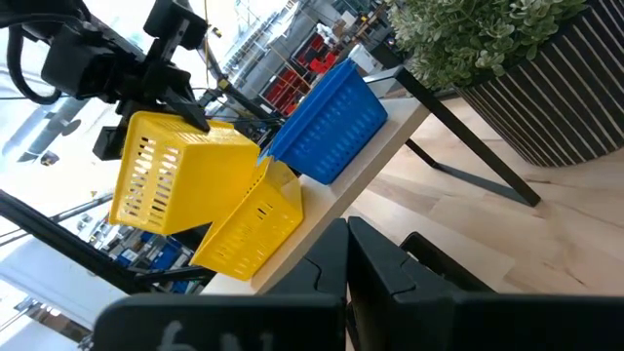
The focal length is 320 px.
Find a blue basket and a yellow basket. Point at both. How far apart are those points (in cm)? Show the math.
Blue basket: at (338, 117), depth: about 27.4 cm
Yellow basket: at (244, 239), depth: about 28.2 cm
Offset across the image: about 13.7 cm
Depth offset = 28.2 - 27.4 = 0.8 cm
Distance = sqrt(offset across the image^2 + depth offset^2) = sqrt(13.7^2 + 0.8^2) = 13.7 cm
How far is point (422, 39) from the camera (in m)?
0.273
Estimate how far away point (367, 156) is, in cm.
27.2
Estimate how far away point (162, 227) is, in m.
0.269
